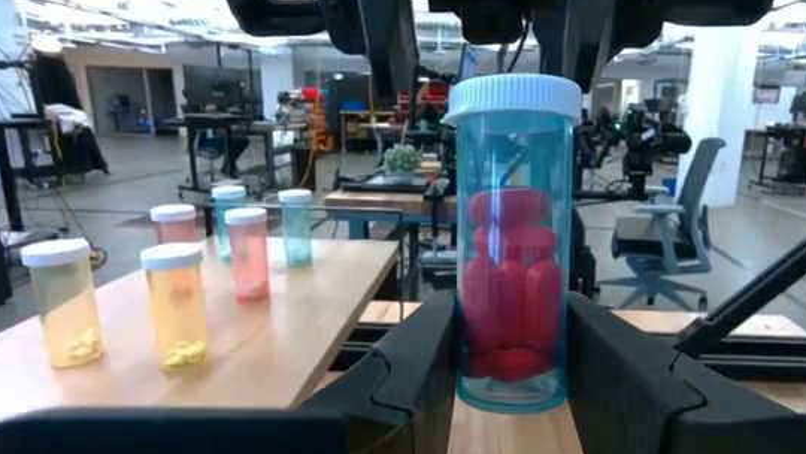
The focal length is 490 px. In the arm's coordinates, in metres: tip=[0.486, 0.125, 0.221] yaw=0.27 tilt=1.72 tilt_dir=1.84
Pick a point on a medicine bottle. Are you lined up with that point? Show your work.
Medicine bottle: pixel (511, 242)
Going straight down, the gripper lands: below the picture
Gap right in the picture: about -0.003 m
Gap up in the picture: about -0.013 m, after correcting for the viewing angle (in raw pixels, the point is above the landing spot)
Picture right, in the arm's axes = (cos(yaw), sin(yaw)) = (cos(0.27), sin(0.27)) = (0.964, 0.267)
Picture up, in the arm's axes = (-sin(yaw), cos(yaw)) = (-0.267, 0.964)
Move = gap right * picture right + gap up * picture up = -0.003 * (0.964, 0.267) + (-0.013) * (-0.267, 0.964) = (0.001, -0.013) m
Goal = tip + move = (0.486, 0.125) + (0.001, -0.013) = (0.487, 0.112) m
Length of the move = sqrt(0.001^2 + (-0.013)^2) = 0.013 m
Lined up (within 0.02 m)? 0.013 < 0.02, so yes
